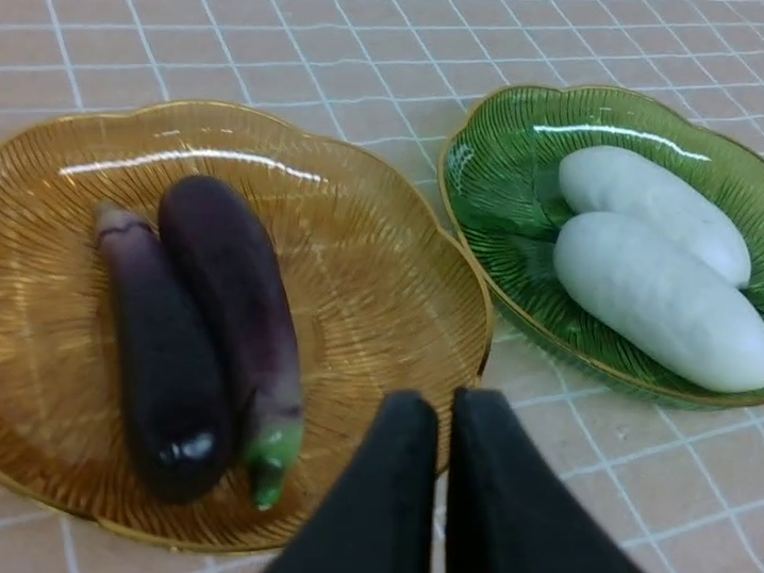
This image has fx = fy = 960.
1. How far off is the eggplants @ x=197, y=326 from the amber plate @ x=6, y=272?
9.4 centimeters
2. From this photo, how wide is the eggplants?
3.8 centimeters
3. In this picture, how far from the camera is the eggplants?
40.8 centimeters
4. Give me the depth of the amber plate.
42.9 centimeters
